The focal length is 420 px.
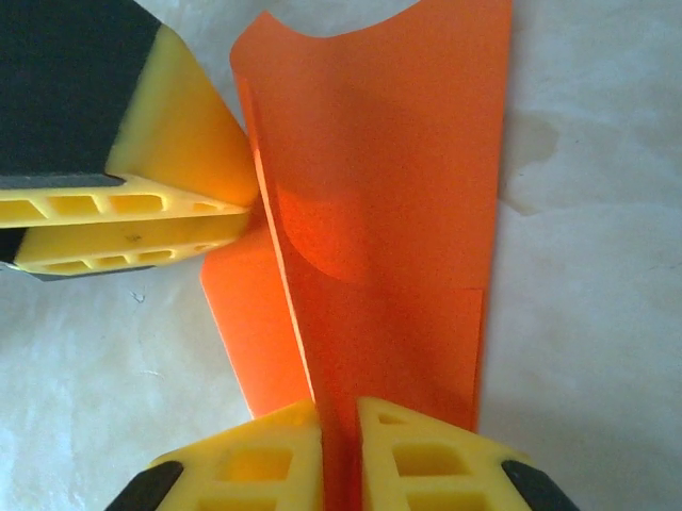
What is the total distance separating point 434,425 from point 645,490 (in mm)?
38

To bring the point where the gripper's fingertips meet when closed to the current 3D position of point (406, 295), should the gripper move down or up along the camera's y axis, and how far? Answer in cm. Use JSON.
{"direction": "up", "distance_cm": 2.6}

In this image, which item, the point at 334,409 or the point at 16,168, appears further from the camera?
the point at 334,409

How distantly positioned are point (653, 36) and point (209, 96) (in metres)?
0.109

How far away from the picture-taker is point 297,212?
13.3 cm

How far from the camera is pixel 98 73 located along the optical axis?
0.077 meters

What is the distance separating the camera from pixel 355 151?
13.1 cm

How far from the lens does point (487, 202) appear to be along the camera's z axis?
0.347 ft

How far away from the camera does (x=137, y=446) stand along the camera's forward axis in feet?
0.425

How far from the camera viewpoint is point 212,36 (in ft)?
0.678

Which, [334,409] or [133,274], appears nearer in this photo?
[334,409]

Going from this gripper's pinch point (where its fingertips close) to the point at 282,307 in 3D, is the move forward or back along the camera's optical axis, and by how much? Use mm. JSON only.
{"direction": "forward", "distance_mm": 29}

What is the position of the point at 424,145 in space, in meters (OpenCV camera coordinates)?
(0.024, -0.033, 0.120)

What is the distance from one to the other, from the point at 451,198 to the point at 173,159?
0.068 m

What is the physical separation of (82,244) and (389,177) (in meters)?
0.088

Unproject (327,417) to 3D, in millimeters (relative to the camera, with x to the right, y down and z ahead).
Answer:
(-3, 34, 89)

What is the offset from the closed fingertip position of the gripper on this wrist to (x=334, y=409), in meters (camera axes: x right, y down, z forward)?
(-0.002, -0.001, 0.002)

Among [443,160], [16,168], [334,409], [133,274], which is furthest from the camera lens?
[133,274]

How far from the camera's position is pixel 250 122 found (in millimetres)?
157

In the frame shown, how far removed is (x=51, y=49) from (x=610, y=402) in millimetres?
123

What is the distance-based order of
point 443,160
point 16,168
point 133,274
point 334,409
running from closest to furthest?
point 16,168
point 334,409
point 443,160
point 133,274

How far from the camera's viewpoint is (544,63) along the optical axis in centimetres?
11.4

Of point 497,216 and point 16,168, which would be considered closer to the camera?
point 16,168

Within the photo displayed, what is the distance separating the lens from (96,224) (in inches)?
4.67

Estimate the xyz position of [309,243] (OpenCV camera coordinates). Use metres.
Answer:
(-0.010, -0.005, 0.127)

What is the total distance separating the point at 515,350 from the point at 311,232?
0.066m

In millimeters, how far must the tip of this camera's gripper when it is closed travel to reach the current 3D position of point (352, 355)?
17
